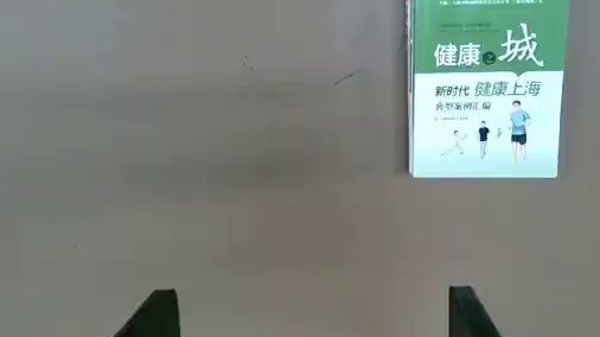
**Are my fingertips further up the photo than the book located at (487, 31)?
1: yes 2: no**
2

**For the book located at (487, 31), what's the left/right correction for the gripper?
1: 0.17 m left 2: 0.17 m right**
2

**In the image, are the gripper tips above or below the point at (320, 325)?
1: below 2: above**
2

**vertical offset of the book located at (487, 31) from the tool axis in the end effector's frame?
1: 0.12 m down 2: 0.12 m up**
2

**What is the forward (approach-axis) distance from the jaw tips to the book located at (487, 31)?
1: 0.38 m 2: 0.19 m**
1

